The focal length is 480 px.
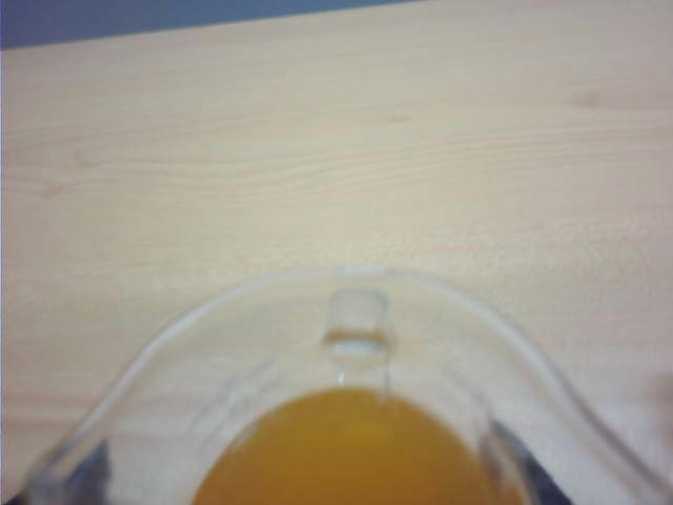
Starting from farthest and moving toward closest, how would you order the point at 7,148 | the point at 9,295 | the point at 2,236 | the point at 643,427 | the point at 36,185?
the point at 7,148 > the point at 36,185 > the point at 2,236 > the point at 9,295 > the point at 643,427

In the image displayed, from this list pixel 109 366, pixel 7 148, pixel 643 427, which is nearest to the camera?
pixel 643 427

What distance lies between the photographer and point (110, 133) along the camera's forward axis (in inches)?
10.27

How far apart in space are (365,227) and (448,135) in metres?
0.074

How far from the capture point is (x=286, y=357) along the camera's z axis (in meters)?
0.142

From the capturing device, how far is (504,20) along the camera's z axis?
0.324 meters

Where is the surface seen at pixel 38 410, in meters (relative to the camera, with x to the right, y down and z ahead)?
(-0.085, 0.045, 0.134)

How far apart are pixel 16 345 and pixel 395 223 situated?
0.435ft

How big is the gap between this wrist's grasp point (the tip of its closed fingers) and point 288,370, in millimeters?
43

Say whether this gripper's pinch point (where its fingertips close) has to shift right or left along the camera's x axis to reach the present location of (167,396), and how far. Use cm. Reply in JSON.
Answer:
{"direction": "left", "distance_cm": 4.0}

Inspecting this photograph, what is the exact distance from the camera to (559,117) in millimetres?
222

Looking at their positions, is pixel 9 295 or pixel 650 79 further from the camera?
pixel 650 79

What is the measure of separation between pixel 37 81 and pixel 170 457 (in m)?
0.321

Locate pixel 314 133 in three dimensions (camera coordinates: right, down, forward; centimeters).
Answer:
(-1.4, -5.8, 23.6)

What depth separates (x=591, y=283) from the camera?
0.147 meters

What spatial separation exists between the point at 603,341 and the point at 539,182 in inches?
2.98

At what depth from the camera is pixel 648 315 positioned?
0.136m

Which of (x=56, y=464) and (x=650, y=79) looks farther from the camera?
(x=650, y=79)

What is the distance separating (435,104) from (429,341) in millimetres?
147

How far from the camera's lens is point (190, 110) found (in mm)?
271

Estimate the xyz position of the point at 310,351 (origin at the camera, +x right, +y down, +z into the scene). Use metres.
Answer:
(-0.009, 0.030, 0.142)

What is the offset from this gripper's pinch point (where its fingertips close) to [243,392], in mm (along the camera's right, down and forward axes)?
(-19, 3, 39)

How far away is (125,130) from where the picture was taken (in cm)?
26.1

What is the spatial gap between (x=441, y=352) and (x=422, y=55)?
0.219 meters

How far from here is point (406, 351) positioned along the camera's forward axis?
13.9 centimetres

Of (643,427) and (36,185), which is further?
(36,185)
